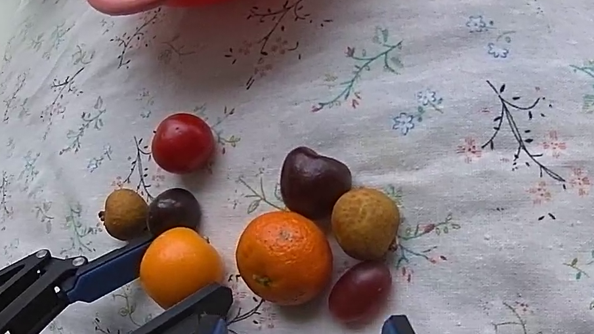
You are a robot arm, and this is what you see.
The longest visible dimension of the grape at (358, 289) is 2.9cm.
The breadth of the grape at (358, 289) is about 2.0cm.
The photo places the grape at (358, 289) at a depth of 15.2cm.
